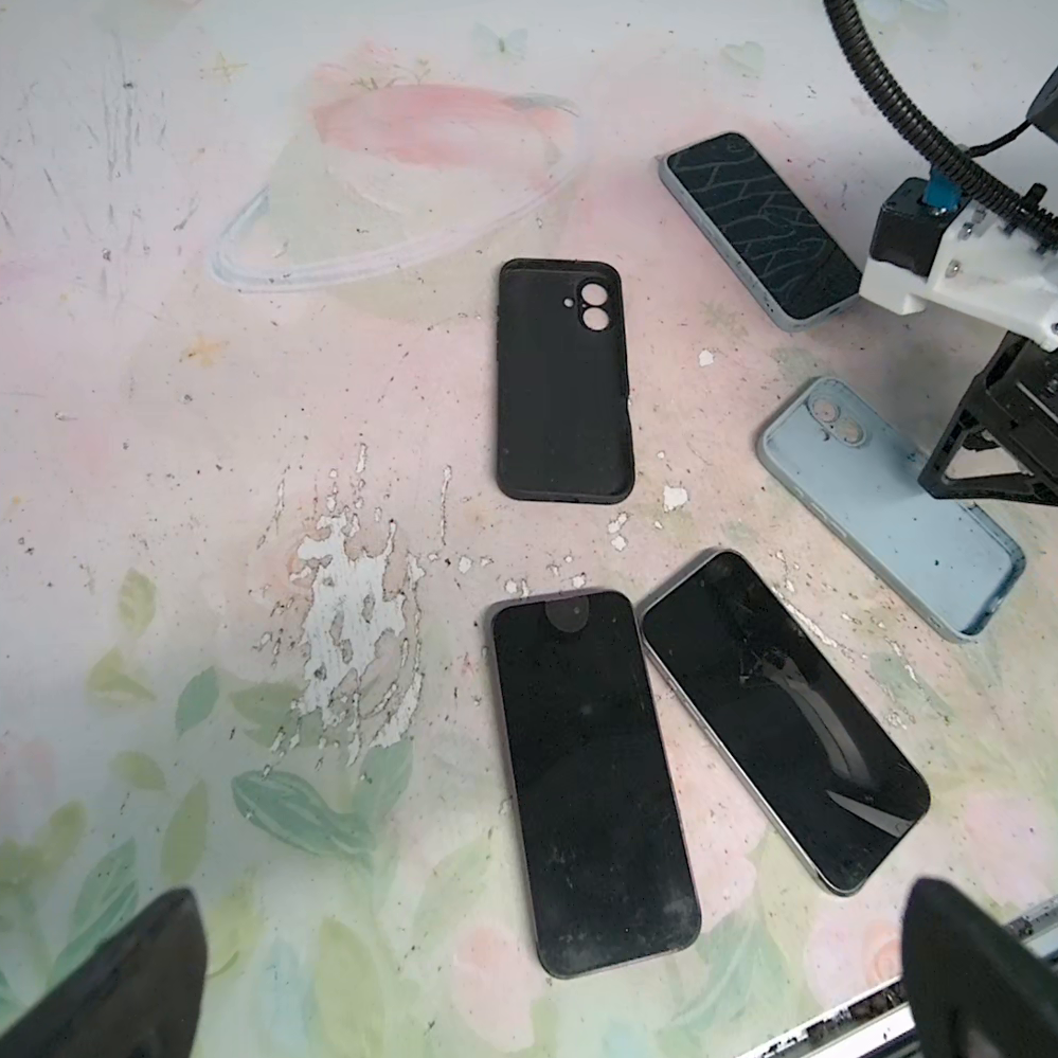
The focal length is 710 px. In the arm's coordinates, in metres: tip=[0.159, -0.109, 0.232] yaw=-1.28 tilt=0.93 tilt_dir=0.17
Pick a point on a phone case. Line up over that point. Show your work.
Phone case: at (567, 429)
Spot straight below the gripper: (455, 895)
Offset right in the picture ~ 0.049 m
Offset up in the picture ~ 0.211 m
Picture right, in the arm's axes = (cos(yaw), sin(yaw)) = (cos(-1.28), sin(-1.28)) = (0.287, -0.958)
Picture up, in the arm's axes = (-sin(yaw), cos(yaw)) = (0.958, 0.287)
Move = offset right * picture right + offset up * picture up = 0.049 * (0.287, -0.958) + 0.211 * (0.958, 0.287) = (0.216, 0.014) m
New position = tip + move = (0.159, -0.109) + (0.216, 0.014) = (0.375, -0.095) m
Distance to move = sqrt(0.216**2 + 0.014**2) = 0.216 m
Already lined up (within 0.02 m)? 0.216 >= 0.02, so no
